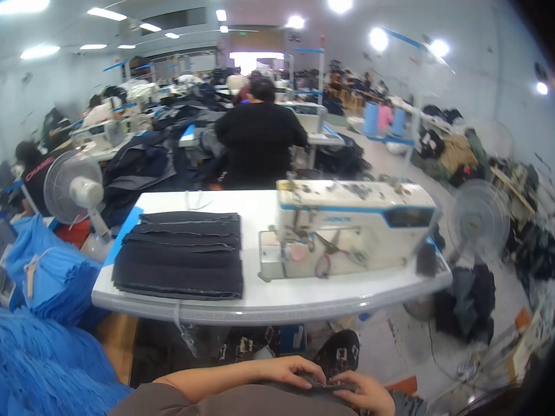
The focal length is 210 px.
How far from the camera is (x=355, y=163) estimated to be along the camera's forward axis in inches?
88.08

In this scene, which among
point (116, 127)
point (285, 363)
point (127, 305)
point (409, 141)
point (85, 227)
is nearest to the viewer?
point (285, 363)

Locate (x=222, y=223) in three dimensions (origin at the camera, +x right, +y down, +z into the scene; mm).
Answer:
(-161, 45, 617)

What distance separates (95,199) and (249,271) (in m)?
0.70

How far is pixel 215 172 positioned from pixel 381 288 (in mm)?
1117

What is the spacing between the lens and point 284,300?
1.630ft

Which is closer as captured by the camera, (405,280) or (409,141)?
(405,280)

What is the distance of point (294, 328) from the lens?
3.217 feet

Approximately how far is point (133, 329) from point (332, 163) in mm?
2252

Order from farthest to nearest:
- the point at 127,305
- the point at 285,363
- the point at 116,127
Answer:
the point at 116,127
the point at 127,305
the point at 285,363

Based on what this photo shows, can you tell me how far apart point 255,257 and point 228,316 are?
0.19m

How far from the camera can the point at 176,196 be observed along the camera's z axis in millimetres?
778

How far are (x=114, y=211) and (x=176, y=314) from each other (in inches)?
30.23

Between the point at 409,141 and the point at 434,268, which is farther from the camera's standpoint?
the point at 409,141

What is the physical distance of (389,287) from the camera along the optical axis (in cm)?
53.7

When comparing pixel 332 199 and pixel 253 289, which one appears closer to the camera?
pixel 332 199

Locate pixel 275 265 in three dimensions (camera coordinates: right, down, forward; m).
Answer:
(-0.005, 0.162, 0.583)

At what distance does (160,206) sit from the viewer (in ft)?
2.38

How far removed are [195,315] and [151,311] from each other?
0.401 feet

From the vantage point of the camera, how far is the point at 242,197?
82.3cm

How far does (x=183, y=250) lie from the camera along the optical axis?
49.0 centimetres

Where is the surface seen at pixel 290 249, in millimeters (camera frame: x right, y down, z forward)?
(38, 124, 633)

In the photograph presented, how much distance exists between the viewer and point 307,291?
1.714ft
